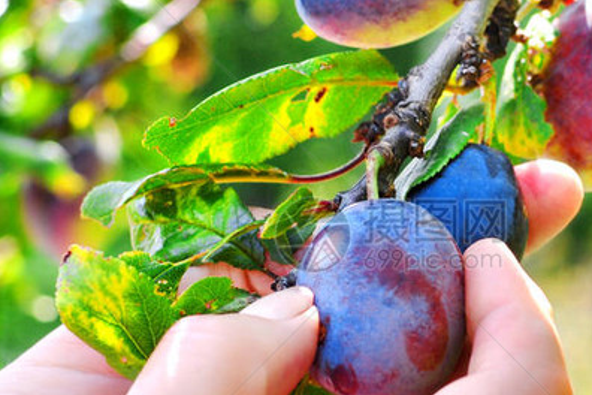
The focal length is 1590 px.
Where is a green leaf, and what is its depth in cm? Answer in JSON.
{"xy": [277, 109], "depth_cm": 38.5}
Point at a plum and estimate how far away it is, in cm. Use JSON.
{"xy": [384, 304], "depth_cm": 33.5}
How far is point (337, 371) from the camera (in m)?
0.339
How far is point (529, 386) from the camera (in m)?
0.339
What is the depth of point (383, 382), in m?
0.339
